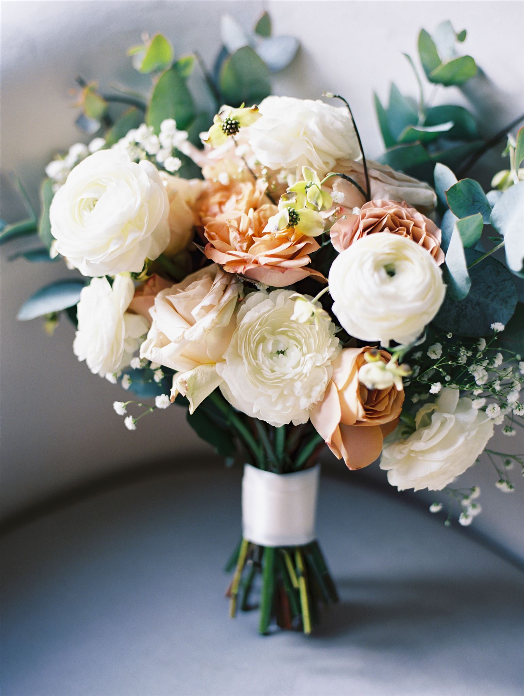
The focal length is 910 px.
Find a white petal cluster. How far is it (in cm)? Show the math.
Pixel: (278, 359)
Edges: (272, 424), (282, 289)
Size in pixels = sqrt((282 - 272)^2 + (424 - 289)^2) = 135 px
Physical size: about 6.9 cm
Distance from the camera = focal length * physical size / size in pixels = 910 * 6.9 / 135 = 46.5 cm
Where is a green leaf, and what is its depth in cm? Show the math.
Pixel: (480, 299)
Edges: (454, 332), (505, 266)
Size in pixels = sqrt((505 - 454)^2 + (332 - 266)^2) = 83 px
Physical size: about 4.4 cm
Distance from the camera = focal length * physical size / size in pixels = 910 * 4.4 / 83 = 48.2 cm
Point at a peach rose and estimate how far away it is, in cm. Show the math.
Pixel: (250, 239)
Edges: (202, 194), (324, 279)
Size in pixels = sqrt((324 - 202)^2 + (279 - 194)^2) = 149 px
Physical size: about 7.7 cm
Distance from the camera = focal length * physical size / size in pixels = 910 * 7.7 / 149 = 47.0 cm
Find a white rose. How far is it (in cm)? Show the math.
Pixel: (194, 330)
Edges: (173, 397), (211, 265)
Size in pixels = sqrt((211 - 173)^2 + (397 - 265)^2) = 137 px
Physical size: about 7.2 cm
Distance from the camera = focal length * physical size / size in pixels = 910 * 7.2 / 137 = 47.8 cm
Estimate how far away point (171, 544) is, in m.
0.650
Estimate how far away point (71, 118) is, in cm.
60.3
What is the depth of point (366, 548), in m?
0.653
